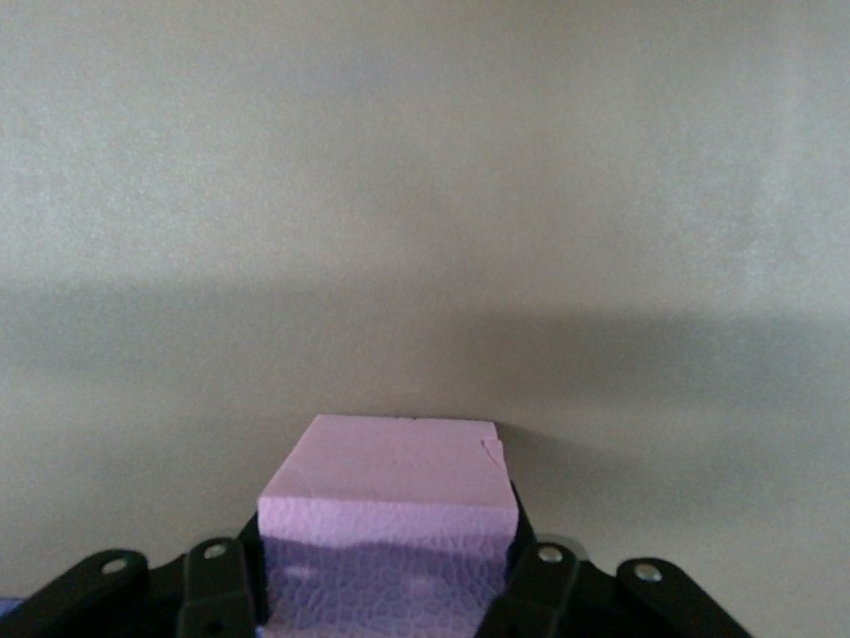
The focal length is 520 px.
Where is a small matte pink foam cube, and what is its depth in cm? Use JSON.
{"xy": [388, 515], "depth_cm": 11.5}
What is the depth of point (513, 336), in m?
0.173
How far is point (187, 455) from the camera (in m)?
0.175
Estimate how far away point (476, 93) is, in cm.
16.4
